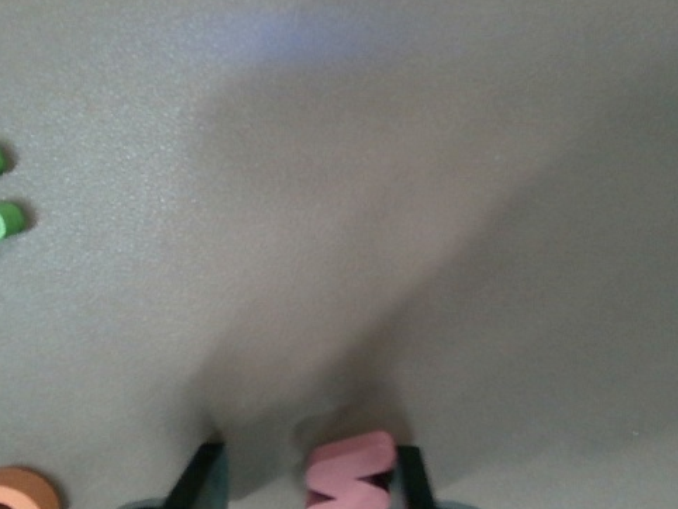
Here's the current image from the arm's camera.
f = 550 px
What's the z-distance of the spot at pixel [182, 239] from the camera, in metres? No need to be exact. 0.14 m
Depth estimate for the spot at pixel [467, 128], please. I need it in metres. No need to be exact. 0.13 m
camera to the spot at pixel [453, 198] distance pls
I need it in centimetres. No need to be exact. 14 cm
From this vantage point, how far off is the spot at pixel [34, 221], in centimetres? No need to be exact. 14 cm
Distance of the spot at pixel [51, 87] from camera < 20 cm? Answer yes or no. Yes
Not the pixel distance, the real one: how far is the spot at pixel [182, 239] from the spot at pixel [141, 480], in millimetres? 73 mm
